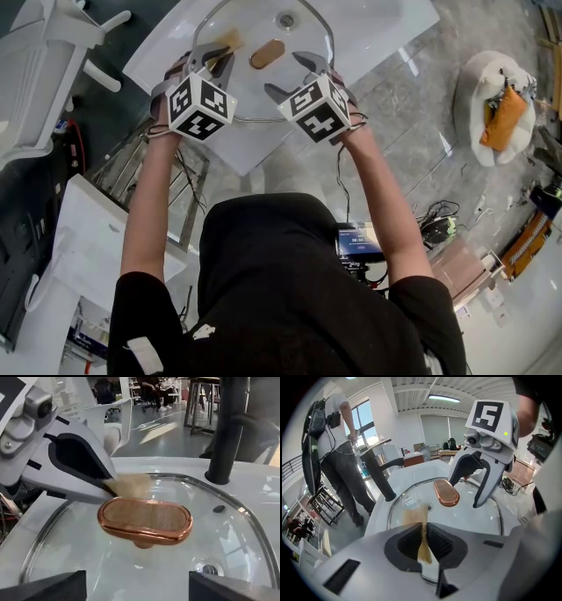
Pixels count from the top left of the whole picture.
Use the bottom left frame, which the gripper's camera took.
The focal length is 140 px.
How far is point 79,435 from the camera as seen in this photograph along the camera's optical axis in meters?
0.149

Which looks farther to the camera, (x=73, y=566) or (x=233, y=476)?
(x=233, y=476)

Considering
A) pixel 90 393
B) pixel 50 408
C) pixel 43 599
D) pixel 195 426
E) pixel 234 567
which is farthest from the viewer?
pixel 195 426

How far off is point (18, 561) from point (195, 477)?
13.15 inches

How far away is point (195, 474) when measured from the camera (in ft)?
0.890

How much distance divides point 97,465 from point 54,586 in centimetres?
13.1

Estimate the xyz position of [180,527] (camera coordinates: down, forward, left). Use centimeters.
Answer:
(2.7, 9.6, -3.0)

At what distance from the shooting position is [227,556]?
0.475 feet

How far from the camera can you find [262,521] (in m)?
0.175

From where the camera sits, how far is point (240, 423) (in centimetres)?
16.6

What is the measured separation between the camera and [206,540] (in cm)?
16.6

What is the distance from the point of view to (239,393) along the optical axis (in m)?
0.149

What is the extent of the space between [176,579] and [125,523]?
0.096 meters

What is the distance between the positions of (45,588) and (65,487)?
97 millimetres

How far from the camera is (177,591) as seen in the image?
12.2cm

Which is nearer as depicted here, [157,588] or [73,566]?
[157,588]

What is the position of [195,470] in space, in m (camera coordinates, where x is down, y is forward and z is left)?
(-0.040, 0.279, -0.116)
